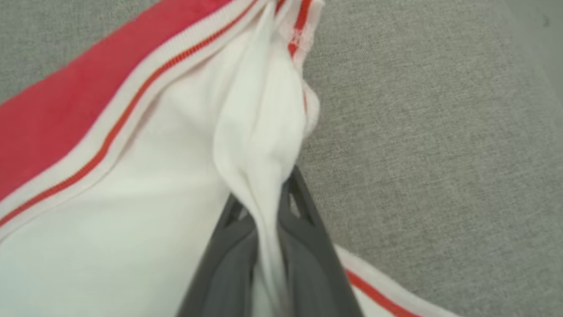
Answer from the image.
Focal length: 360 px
Prompt: Is point (461, 64) nearer the camera than point (56, 61), or is it the reverse?
Response: Point (56, 61).

Prompt: What is the depth value of point (473, 194), in inches? Round it.
Response: 7 inches.

Prompt: How far off is point (473, 194) from point (350, 30), in inches? Round it.
Response: 4 inches.

Prompt: I need the actual distance from point (64, 27) to point (513, 120), not the on-screen one. Report lengths in inches. Round it.
Response: 9 inches.

